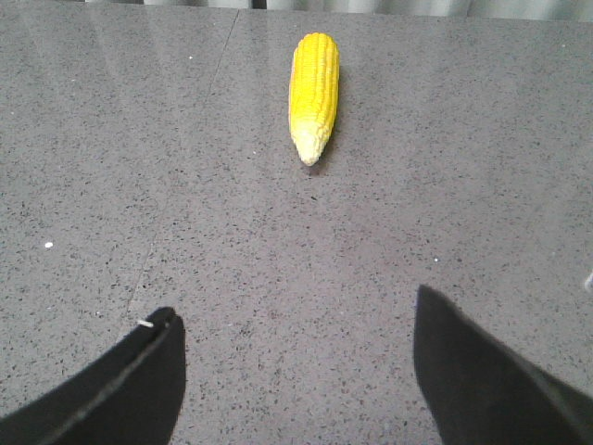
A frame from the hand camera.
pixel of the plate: Not in view
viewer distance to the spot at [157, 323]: 4 in
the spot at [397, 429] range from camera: 10 in
